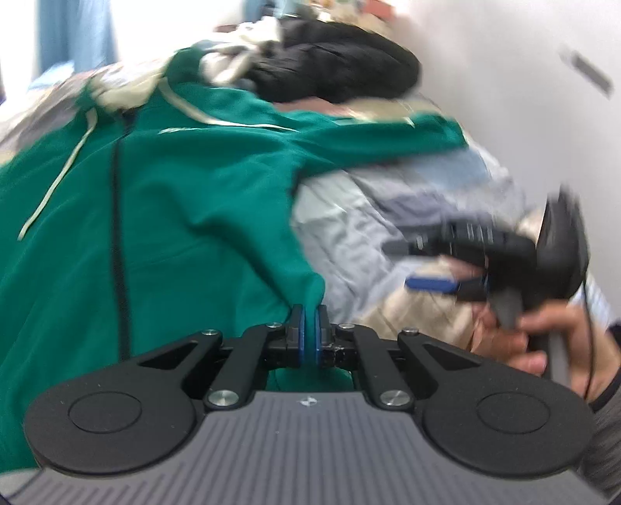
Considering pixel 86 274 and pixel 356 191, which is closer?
pixel 86 274

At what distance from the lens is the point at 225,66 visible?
50.1 cm

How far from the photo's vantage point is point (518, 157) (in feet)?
4.130

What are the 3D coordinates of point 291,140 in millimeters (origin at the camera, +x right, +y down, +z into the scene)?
(-32, -161, 421)

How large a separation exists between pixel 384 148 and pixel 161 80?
433 millimetres

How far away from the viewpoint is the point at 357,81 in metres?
0.661

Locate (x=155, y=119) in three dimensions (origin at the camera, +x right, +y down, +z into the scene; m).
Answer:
(-0.267, -0.216, 0.409)

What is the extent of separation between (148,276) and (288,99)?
0.478 metres

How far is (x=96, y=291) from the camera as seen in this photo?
23.7cm

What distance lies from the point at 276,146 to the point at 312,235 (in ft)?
0.468

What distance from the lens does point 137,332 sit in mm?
231

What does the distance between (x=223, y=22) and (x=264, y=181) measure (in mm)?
2416

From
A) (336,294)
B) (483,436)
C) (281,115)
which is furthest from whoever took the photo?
(281,115)

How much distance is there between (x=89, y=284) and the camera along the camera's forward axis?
0.780 ft

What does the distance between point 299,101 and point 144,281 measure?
0.514 metres

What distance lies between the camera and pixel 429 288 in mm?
281

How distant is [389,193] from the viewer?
46.3cm

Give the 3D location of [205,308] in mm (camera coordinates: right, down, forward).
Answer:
(-102, 59, 259)

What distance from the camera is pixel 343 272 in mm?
354

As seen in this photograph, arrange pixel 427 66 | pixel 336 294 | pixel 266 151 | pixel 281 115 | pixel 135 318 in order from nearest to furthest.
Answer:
pixel 135 318 < pixel 336 294 < pixel 266 151 < pixel 281 115 < pixel 427 66

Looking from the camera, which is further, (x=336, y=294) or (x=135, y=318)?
(x=336, y=294)

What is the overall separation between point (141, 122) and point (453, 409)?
0.541m
